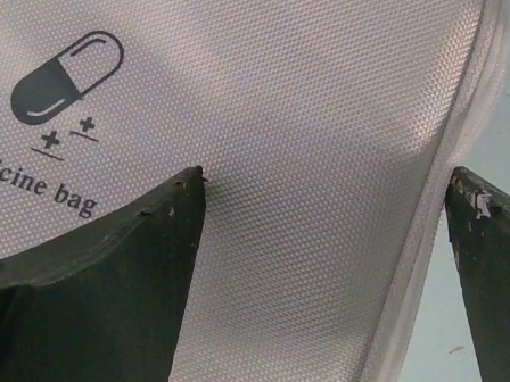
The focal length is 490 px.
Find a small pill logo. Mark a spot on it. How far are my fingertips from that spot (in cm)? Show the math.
Where the fingertips would meet: pixel (323, 181), depth ≈ 14.9 cm
Small pill logo: pixel (72, 73), depth ≈ 15.3 cm
Forward = object depth − fingertip depth = 15.3 − 14.9 = 0.4 cm
Right of the fingertips ≈ -7.9 cm
Down from the fingertips ≈ -3.3 cm
Straight-line distance = √(forward² + right² + down²) = √(0.4² + (-7.9)² + (-3.3)²) = 8.6 cm
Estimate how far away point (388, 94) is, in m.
0.15
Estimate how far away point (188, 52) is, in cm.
15.2
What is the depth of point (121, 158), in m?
0.15
